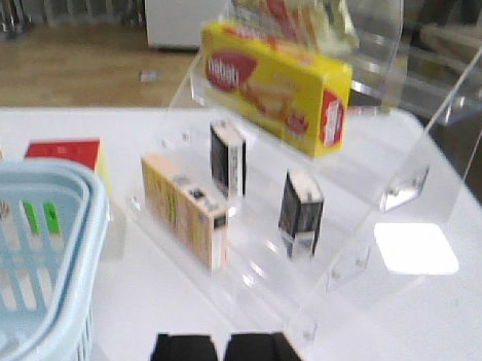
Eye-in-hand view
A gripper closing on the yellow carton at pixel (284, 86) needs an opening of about 8.7 centimetres.
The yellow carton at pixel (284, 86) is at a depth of 49.1 centimetres.
